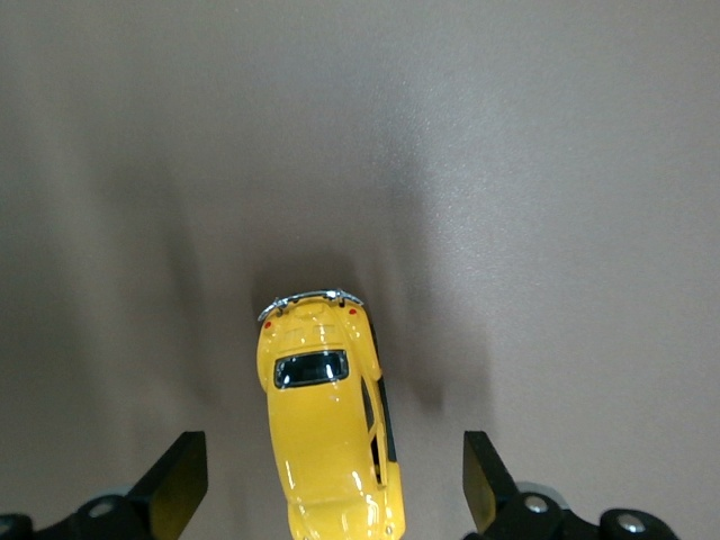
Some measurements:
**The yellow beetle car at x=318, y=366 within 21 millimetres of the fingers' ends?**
no

